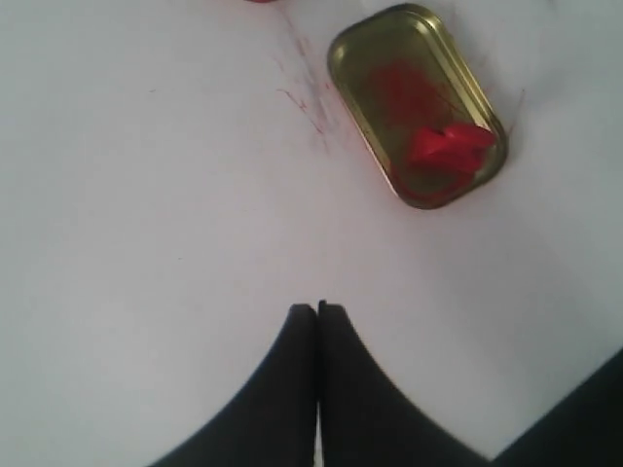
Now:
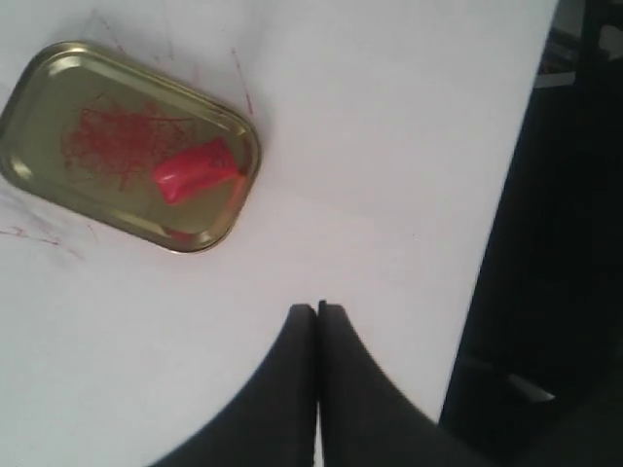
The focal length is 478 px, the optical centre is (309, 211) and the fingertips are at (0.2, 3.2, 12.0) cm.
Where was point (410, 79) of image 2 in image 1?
out of view
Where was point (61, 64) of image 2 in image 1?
[411, 22]
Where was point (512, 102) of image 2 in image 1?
out of view
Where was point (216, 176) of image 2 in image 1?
[459, 163]
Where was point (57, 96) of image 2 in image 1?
[392, 40]
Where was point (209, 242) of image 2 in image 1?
[421, 204]
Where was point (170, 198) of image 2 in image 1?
[416, 155]
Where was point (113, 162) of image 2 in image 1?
[394, 105]
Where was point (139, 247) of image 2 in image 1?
[369, 173]
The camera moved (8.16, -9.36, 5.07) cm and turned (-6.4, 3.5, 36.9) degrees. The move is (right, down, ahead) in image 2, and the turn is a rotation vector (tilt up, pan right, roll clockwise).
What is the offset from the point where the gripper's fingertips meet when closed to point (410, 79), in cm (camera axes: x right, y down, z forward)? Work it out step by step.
In image 1: out of view, so can't triangulate
Estimated depth ~ 28.2 cm
Right of the camera = (x - centre x) * depth / focal length = (410 - 309) * 28.2 / 478 = 6.0 cm
Down from the camera = (y - centre y) * depth / focal length = (79 - 211) * 28.2 / 478 = -7.8 cm
From the fingertips = (right, down, depth) - fingertips = (6.0, -7.8, 28.2) - (0.2, 3.2, 12.0) = (5.8, -11.0, 16.2) cm
Between the fingers? no
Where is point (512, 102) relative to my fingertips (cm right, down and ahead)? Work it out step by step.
In image 1: out of view, so can't triangulate
Estimated depth ~ 28.5 cm
Right of the camera = (x - centre x) * depth / focal length = (512 - 309) * 28.5 / 478 = 12.1 cm
Down from the camera = (y - centre y) * depth / focal length = (102 - 211) * 28.5 / 478 = -6.5 cm
From the fingertips = (right, down, depth) - fingertips = (12.1, -6.5, 28.5) - (0.2, 3.2, 12.0) = (11.9, -9.7, 16.5) cm
Between the fingers? no
